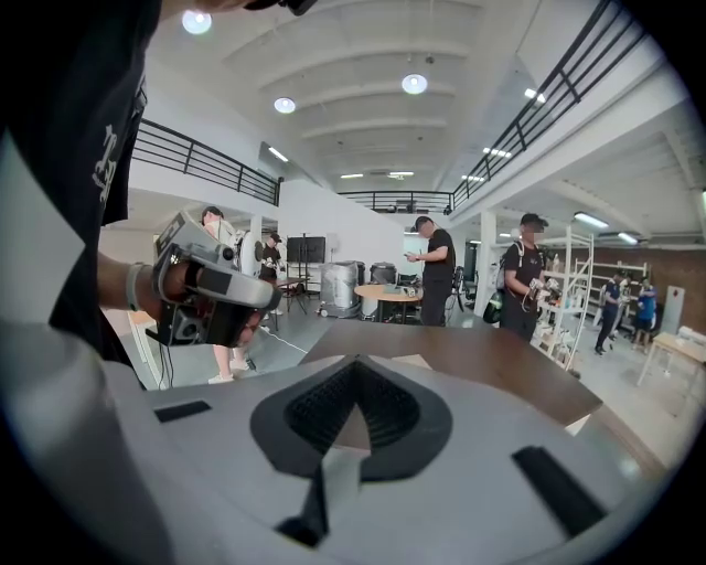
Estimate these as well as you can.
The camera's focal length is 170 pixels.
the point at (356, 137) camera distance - 17 ft.
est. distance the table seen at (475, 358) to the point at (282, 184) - 20 ft.
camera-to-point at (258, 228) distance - 14 ft.
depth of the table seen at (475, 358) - 2 ft.
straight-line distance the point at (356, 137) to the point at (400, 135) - 5 ft.
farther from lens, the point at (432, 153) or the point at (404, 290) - The point at (432, 153).
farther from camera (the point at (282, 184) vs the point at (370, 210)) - The point at (282, 184).
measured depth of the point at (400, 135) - 16 ft.
